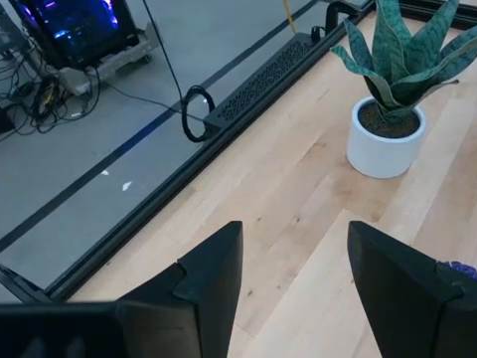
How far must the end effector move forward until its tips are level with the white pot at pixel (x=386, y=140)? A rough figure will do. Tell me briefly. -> Approximately 296 mm.
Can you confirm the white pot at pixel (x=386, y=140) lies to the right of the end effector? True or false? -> True.
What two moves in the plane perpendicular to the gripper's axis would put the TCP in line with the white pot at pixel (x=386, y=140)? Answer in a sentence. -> It's 134 mm to the right and 32 mm down in the gripper's frame.
